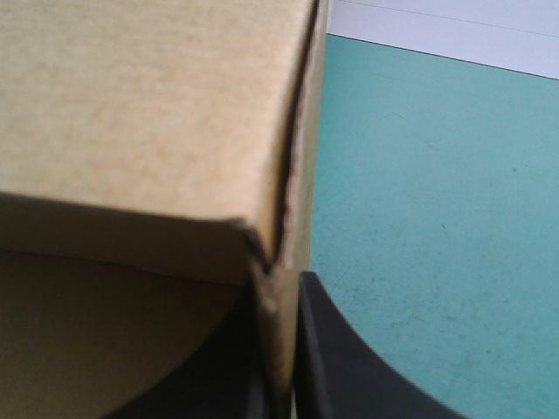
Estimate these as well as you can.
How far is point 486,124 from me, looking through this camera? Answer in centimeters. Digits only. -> 38
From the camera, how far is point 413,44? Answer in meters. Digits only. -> 0.47
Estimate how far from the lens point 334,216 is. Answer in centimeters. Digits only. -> 32
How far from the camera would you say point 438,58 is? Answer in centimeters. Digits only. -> 45
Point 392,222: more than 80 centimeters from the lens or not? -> No
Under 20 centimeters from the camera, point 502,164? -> No
